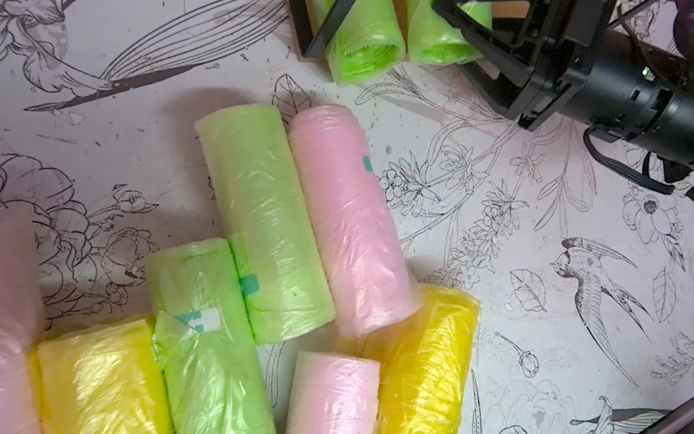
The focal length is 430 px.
Q1. Between point (335, 163) and point (210, 7), what's the distance?
(A) 14 cm (B) 6 cm
A1. (A)

Q2. Tell me the distance from the viewpoint to point (210, 7).
(A) 62 cm (B) 31 cm
A2. (B)

Q3. Estimate how far from the lens point (7, 249) is.
(A) 46 cm (B) 21 cm (C) 10 cm
A3. (B)

Q4. Can you tell how far point (385, 209) is from the camera?
(A) 15 cm (B) 53 cm (C) 99 cm (D) 28 cm
A4. (D)

Q5. Now determine: point (423, 127) or point (641, 128), which is farther from the camera?
(A) point (641, 128) (B) point (423, 127)
A5. (B)

